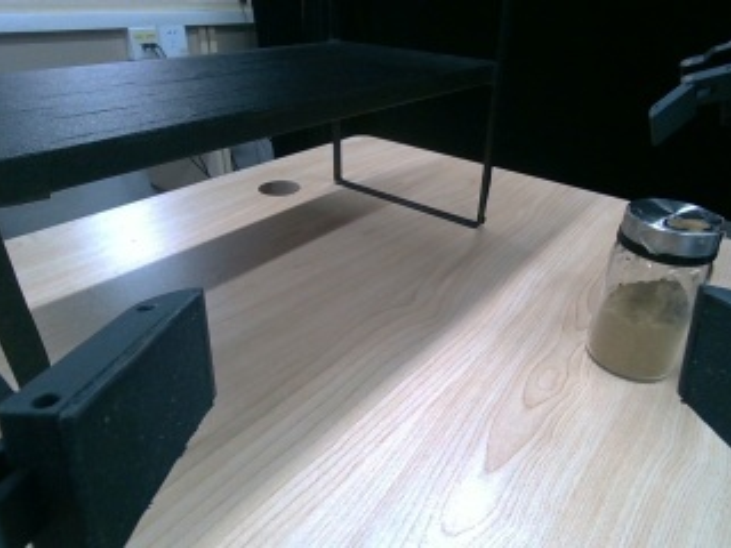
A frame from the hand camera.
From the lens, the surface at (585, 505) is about 11.2 inches away.
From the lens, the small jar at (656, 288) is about 13.6 inches away.
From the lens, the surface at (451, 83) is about 18.0 inches away.
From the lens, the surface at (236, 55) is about 19.8 inches away.
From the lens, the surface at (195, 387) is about 3.7 inches away.
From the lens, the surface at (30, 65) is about 54.6 inches away.
